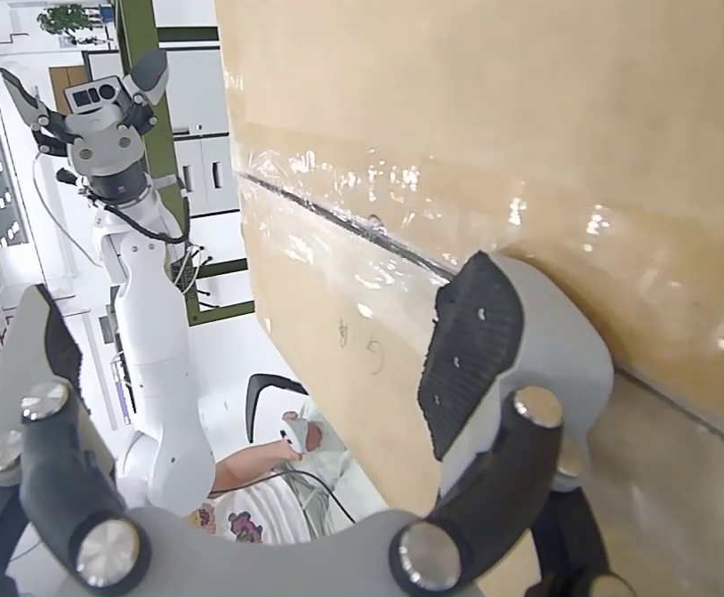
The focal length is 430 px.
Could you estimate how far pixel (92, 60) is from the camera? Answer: 129.9 cm
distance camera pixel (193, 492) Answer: 53.6 cm
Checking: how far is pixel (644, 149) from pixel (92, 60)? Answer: 179.0 cm
